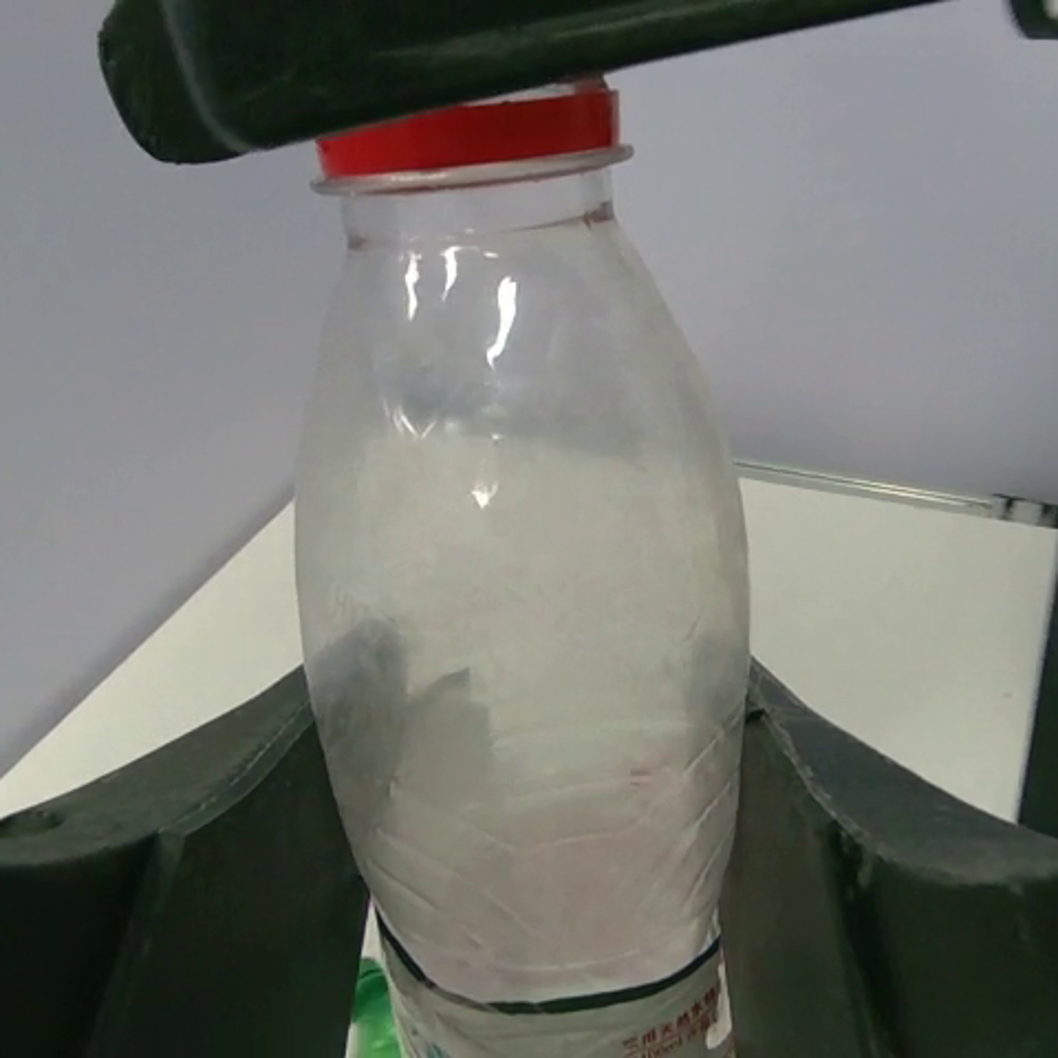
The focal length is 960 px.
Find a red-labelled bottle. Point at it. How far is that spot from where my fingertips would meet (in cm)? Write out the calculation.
Where the fingertips would meet: pixel (548, 649), depth: about 14.9 cm
Red-labelled bottle: pixel (521, 596), depth: about 9.6 cm
Forward = object depth - fingertip depth = 9.6 - 14.9 = -5.3 cm
Right of the fingertips: about -0.1 cm
Down from the fingertips: about -1.1 cm
Total distance = sqrt(forward^2 + right^2 + down^2) = sqrt((-5.3)^2 + (-0.1)^2 + (-1.1)^2) = 5.4 cm
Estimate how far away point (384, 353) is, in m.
0.094
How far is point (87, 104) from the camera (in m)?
0.689
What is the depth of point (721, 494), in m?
0.108
